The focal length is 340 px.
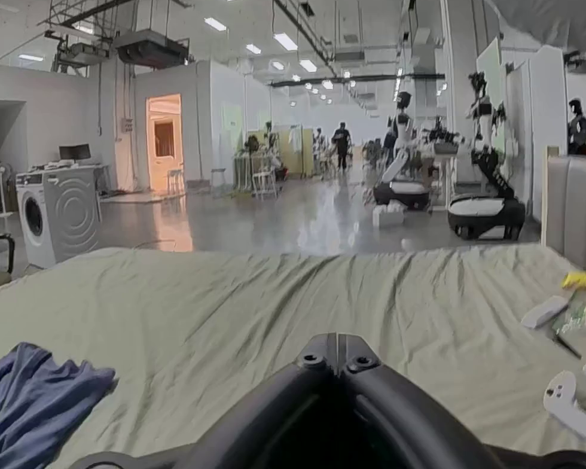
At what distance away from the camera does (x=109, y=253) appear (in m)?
1.42

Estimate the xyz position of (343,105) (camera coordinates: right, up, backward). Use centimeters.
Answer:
(114.2, 299.7, -744.7)

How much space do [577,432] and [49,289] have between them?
1429 mm

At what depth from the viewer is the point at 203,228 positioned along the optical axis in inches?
166.10

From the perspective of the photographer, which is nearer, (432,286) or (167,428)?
(167,428)

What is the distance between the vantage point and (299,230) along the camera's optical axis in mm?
3887

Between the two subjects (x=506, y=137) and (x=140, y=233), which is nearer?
(x=506, y=137)

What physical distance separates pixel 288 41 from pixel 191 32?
8.181ft

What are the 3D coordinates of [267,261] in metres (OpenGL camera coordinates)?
(-0.093, -0.098, -1.238)

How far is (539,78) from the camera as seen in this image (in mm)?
2393

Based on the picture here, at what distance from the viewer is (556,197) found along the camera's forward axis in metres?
0.93

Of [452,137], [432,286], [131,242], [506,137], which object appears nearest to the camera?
[432,286]

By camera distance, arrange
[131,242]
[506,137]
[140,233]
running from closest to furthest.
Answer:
1. [506,137]
2. [131,242]
3. [140,233]

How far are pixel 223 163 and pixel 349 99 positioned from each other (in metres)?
3.27

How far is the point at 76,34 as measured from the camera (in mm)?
5449

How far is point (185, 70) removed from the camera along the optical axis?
7.14 m

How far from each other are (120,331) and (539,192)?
3551 mm

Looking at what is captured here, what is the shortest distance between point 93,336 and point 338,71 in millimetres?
8075

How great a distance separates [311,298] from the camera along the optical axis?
0.91 metres

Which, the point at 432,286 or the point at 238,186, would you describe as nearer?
the point at 432,286

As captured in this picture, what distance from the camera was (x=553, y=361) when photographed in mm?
484

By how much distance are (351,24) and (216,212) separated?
5902mm

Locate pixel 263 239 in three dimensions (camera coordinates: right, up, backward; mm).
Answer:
(-313, -56, -3575)
